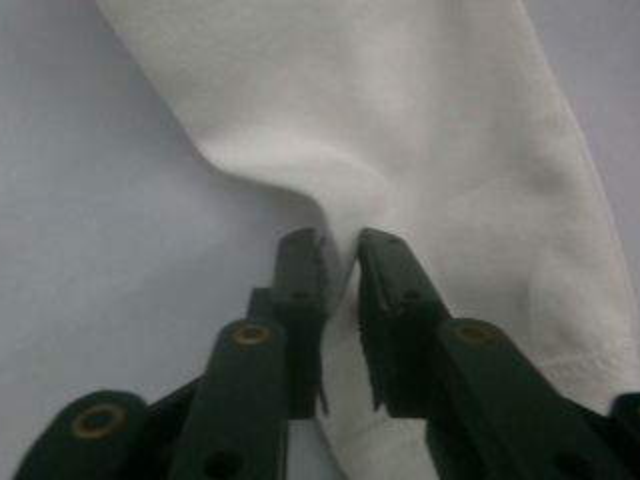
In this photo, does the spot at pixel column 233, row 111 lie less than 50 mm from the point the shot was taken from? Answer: No
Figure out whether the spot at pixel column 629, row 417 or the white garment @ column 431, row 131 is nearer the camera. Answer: The spot at pixel column 629, row 417
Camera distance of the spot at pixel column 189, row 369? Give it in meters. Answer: Approximately 0.098 m
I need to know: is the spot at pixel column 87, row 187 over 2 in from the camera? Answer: Yes
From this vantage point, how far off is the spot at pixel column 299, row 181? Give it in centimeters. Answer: Approximately 10.1 cm
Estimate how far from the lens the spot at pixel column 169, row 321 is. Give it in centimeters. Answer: Approximately 9.9 cm
